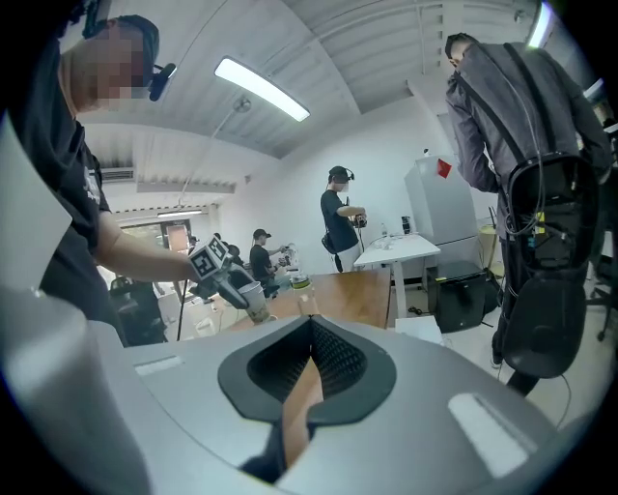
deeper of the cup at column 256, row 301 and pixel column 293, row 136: pixel column 293, row 136
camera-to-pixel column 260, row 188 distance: 10 ft
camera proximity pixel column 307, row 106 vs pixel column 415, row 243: pixel column 415, row 243
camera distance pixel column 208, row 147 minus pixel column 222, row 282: 5 ft
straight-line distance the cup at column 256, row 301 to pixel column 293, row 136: 10 ft
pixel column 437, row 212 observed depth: 4 ft
